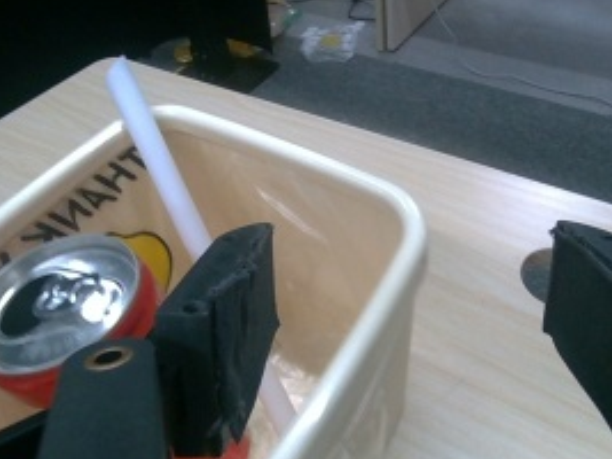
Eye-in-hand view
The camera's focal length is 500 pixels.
Query: Of the can at (x=65, y=320) and the spot at (x=90, y=17), which one is farther from the camera?
Result: The spot at (x=90, y=17)
Query: Verify: the spot at (x=143, y=320) has smaller depth from the camera than the straw at (x=157, y=164).
Result: Yes
Query: which of the spot at (x=393, y=111) and the spot at (x=597, y=170) does the camera see from farther away
Result: The spot at (x=393, y=111)
Query: Does the spot at (x=234, y=8) appear deeper in the image than the spot at (x=60, y=271)?
Result: Yes
Query: Compute the norm of the vector from the can at (x=65, y=320) to the straw at (x=157, y=164). Answer in mm.
Result: 71 mm
Query: depth from camera for the spot at (x=111, y=76)
Answer in mm.
Result: 217 mm
Query: What's the 3D distance the spot at (x=393, y=111) to the spot at (x=234, y=8)? Answer in mm.
Result: 560 mm
